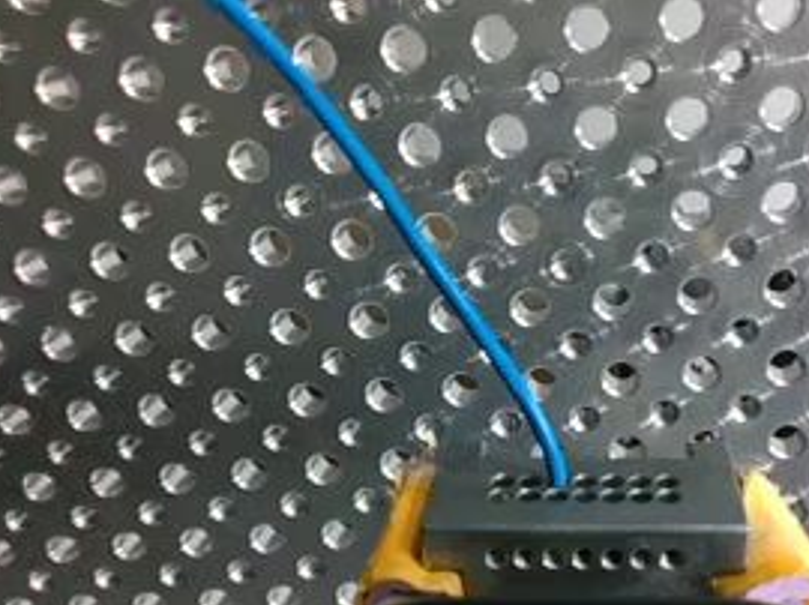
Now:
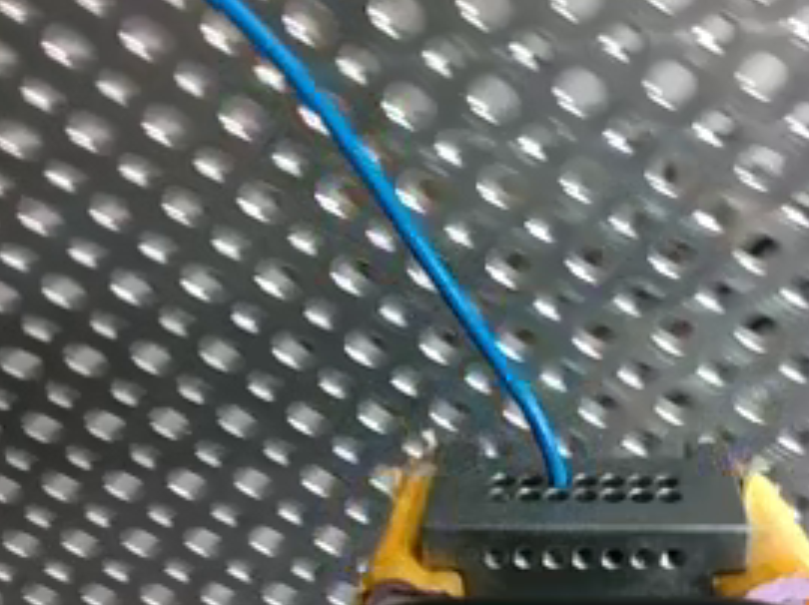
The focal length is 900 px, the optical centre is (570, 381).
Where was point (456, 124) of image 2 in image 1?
[471, 162]
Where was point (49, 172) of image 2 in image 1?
[43, 219]
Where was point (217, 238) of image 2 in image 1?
[222, 282]
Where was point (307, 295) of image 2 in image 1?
[319, 337]
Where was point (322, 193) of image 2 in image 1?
[330, 236]
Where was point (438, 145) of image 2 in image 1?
[454, 185]
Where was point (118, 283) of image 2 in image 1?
[118, 331]
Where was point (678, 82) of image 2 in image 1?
[696, 117]
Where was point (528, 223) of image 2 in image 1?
[542, 259]
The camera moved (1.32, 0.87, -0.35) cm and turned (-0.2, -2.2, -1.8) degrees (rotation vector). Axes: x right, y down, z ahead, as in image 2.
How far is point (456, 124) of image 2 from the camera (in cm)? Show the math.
Same point in image 1: (471, 162)
Lens distortion: small
Without the rotation = (471, 162) rotated by (0.2, 2.2, 1.8) degrees = (513, 157)
Disparity in x = 513 - 456 = 57 px
Pixels from centre = 513 - 570 = -57 px
Depth = (focal length * move right - pixels from centre * move ahead) / disparity = (900 * 1.32 - (-57) * (-0.35)) / 57 = (1188 - 19.95) / 57 = 1168.05 / 57 = 20.5 cm
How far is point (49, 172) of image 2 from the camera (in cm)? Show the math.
Same point in image 1: (43, 219)
Lens distortion: small
Without the rotation = (43, 219) rotated by (0.2, 2.2, 1.8) degrees = (93, 204)
Disparity in x = 93 - 49 = 44 px
Pixels from centre = 93 - 570 = -477 px
Depth = (focal length * move right - pixels from centre * move ahead) / disparity = (900 * 1.32 - (-477) * (-0.35)) / 44 = (1188 - 166.95) / 44 = 1021.05 / 44 = 23.2 cm
